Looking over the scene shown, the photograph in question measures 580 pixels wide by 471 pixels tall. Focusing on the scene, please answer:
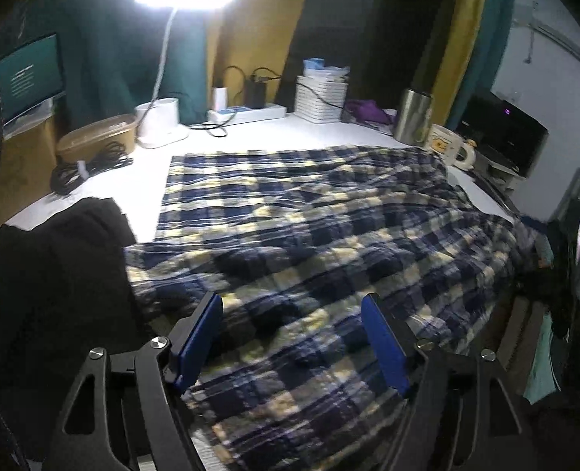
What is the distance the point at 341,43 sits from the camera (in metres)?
0.489

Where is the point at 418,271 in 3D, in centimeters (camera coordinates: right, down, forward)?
(11.5, 3.2, 18.6)

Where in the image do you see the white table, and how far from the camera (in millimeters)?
[115,182], 272 millimeters

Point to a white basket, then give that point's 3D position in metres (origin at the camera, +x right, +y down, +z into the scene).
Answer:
(324, 94), at (0.083, -0.343, 0.491)

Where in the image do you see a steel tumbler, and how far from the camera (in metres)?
(413, 115), 0.481 metres

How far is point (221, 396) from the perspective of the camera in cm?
12.1

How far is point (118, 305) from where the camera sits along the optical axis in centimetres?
14.5

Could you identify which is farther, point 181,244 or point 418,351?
point 181,244

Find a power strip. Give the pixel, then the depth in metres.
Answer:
[248,113], 0.489 metres

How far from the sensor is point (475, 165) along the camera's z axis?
92.8 cm

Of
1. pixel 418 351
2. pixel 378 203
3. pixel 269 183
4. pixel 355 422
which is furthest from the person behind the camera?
pixel 269 183

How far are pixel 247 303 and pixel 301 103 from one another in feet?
1.836

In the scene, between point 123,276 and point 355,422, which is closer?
point 355,422

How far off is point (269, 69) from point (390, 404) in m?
0.647

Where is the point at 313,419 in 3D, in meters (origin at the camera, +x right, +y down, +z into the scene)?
(0.015, 0.121, 0.118)

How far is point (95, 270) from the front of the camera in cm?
15.7

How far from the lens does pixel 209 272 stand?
15.8 cm

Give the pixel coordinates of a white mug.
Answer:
[451, 146]

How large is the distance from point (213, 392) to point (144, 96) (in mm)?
519

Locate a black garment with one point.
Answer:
(53, 273)

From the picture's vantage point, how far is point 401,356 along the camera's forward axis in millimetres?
67

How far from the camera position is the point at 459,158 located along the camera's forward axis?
0.491m

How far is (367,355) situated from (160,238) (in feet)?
0.710
